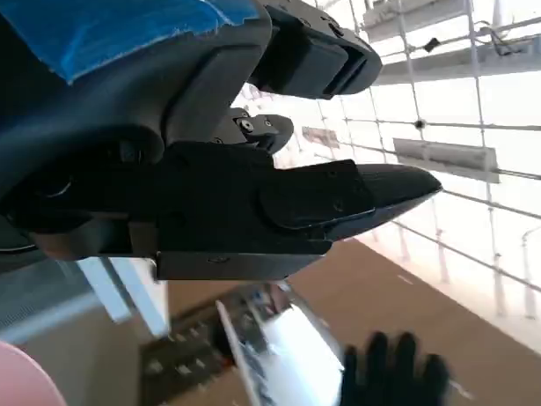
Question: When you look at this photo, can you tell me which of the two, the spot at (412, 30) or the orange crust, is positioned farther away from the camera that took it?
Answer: orange crust not found

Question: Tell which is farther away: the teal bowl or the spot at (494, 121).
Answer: not in frame

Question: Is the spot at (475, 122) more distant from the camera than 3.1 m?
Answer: no

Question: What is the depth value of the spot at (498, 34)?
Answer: 1.95 m

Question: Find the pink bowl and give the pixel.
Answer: (11, 380)

